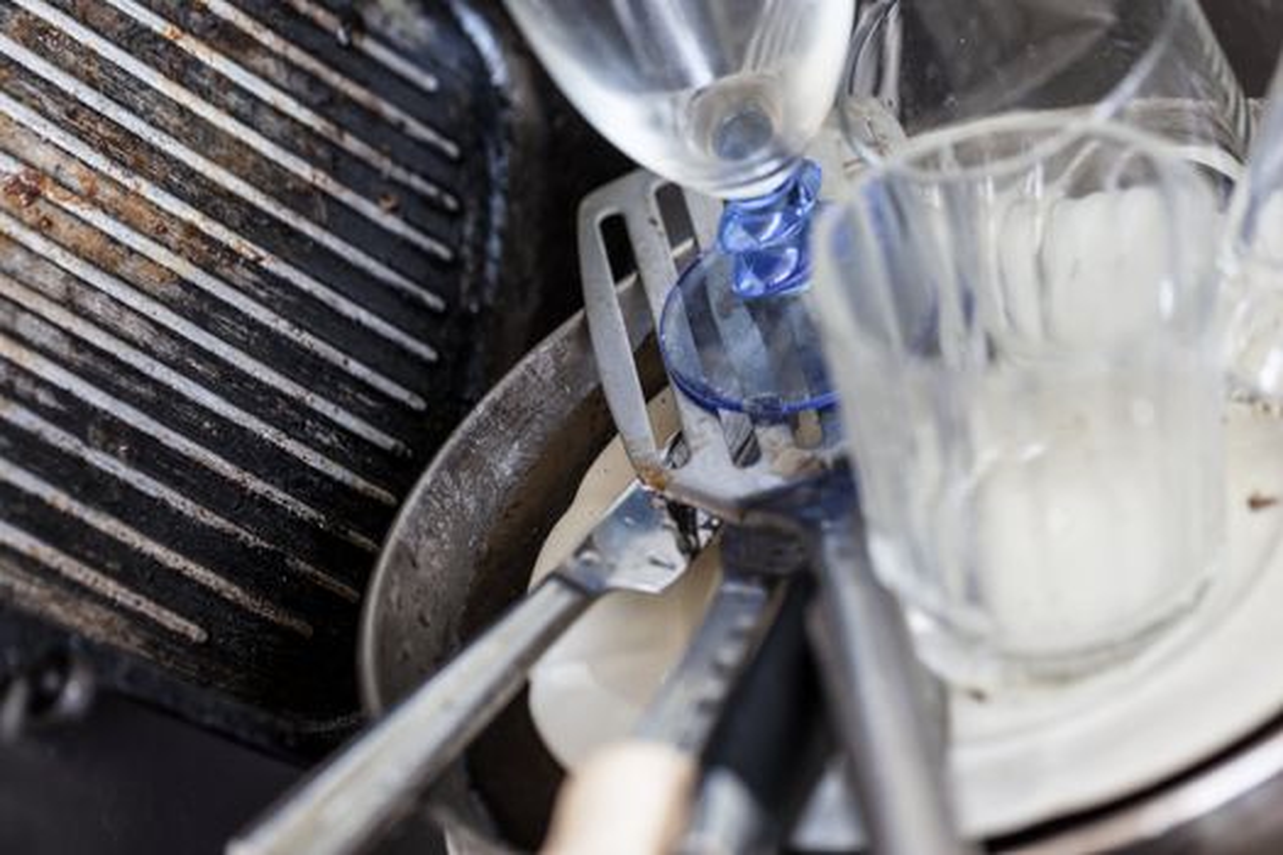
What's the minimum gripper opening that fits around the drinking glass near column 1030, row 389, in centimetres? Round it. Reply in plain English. From the image, the width of the drinking glass near column 1030, row 389 is estimated at 7 centimetres.
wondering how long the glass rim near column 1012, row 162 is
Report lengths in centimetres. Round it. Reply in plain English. In real life, the glass rim near column 1012, row 162 is about 7 centimetres long.
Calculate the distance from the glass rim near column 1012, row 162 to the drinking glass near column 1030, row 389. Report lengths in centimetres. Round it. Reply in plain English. Taking depth into account, the glass rim near column 1012, row 162 and the drinking glass near column 1030, row 389 are 6 centimetres apart.
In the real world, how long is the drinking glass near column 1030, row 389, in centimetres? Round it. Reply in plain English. The object referred to as the drinking glass near column 1030, row 389 is roughly 11 centimetres long.
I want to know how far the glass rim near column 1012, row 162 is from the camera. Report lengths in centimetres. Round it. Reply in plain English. The distance from the camera to the glass rim near column 1012, row 162 is 59 centimetres.
